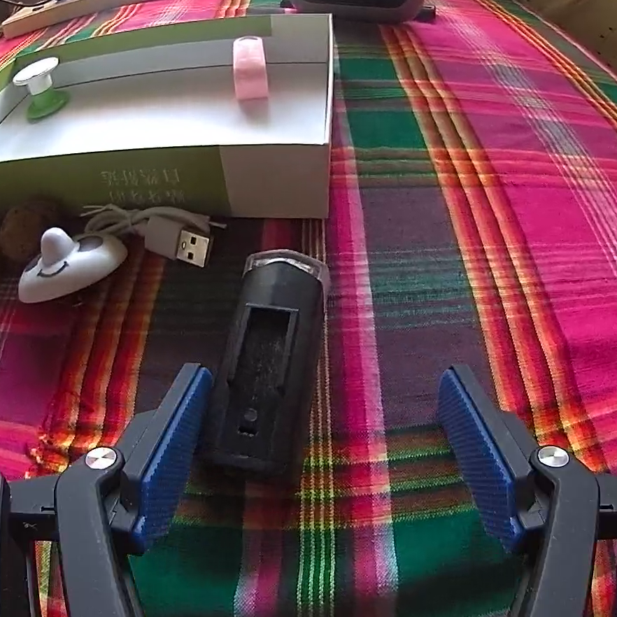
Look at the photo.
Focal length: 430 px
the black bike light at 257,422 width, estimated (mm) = 25
